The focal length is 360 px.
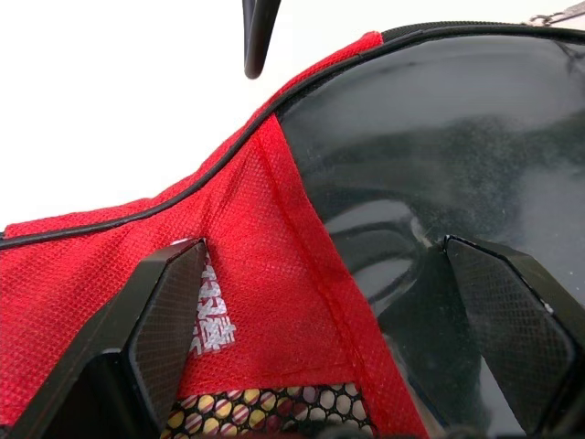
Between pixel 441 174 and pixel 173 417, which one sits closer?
pixel 173 417

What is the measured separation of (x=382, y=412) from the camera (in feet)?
0.265

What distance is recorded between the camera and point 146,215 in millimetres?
105

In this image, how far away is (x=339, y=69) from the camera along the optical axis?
0.116 metres

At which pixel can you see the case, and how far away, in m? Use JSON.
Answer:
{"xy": [274, 209], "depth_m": 0.104}

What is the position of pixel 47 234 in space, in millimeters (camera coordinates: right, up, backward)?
(-66, -4, -99)

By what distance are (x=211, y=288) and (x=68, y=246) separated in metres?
0.041

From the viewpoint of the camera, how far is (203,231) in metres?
0.103

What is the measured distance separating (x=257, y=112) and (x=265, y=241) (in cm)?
4.0

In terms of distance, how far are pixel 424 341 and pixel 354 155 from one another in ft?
0.184

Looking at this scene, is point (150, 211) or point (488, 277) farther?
point (150, 211)

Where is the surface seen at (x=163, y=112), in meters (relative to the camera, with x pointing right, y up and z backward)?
(-0.045, 0.038, -0.130)

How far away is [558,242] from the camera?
10.2 cm

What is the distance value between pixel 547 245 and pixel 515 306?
44 mm

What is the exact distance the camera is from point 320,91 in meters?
0.115

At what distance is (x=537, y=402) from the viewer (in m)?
0.066

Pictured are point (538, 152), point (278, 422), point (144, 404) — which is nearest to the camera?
point (144, 404)

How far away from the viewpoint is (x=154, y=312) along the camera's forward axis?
0.221 feet
